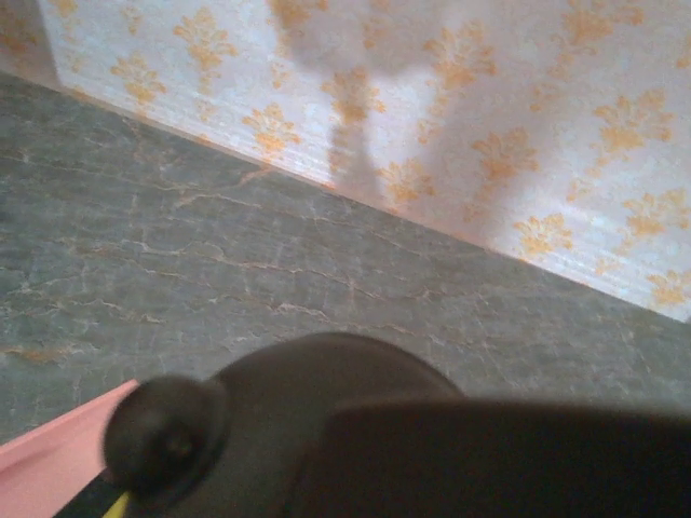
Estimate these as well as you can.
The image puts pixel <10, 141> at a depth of 36.8 centimeters.
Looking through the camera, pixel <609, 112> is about 32.2 centimeters away.
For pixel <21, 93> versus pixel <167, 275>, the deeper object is pixel <21, 93>.
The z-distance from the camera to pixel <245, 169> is 42.1 centimeters.
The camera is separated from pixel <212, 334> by 29.6 centimeters.
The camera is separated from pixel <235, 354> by 29.0 centimeters.
